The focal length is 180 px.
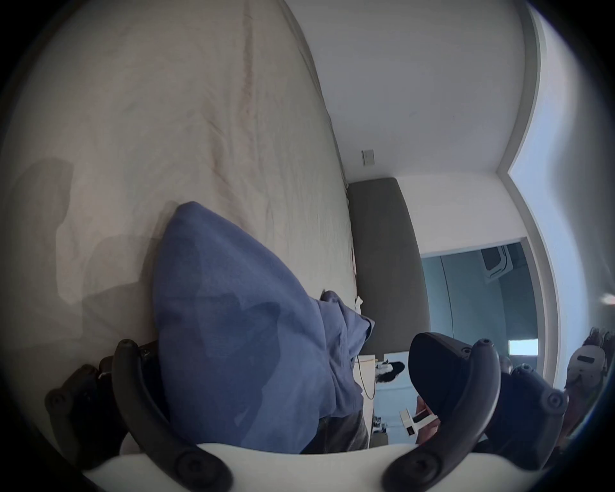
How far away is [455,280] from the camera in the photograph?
415.8 cm

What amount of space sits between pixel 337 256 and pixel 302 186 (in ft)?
0.97

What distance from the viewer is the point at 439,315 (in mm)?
3965

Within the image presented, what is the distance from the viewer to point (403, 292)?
1105 millimetres

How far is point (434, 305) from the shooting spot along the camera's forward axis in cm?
413.2

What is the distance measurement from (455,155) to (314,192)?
1809mm

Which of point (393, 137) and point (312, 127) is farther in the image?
point (393, 137)

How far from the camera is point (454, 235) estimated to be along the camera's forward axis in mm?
1177

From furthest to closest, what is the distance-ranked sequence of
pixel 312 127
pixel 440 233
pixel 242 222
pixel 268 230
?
pixel 440 233, pixel 312 127, pixel 268 230, pixel 242 222

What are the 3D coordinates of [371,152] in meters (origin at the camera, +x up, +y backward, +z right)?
(0.807, -1.366, 0.546)

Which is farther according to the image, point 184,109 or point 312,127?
point 312,127

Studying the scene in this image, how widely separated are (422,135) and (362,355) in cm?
173.7

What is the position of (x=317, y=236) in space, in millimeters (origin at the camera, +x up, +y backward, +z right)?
(18, -321, 17)

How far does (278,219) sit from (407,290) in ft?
3.97

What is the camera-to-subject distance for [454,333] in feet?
11.73

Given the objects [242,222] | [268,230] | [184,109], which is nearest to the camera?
[184,109]

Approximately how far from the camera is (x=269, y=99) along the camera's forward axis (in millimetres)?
171

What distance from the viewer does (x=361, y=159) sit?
1.45m

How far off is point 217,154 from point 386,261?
4.296 feet

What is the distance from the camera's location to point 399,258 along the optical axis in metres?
1.21

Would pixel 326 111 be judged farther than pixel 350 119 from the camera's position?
No

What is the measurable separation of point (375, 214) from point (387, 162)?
0.52 m

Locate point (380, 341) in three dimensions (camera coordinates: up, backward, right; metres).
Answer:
(-0.618, -1.023, 0.473)
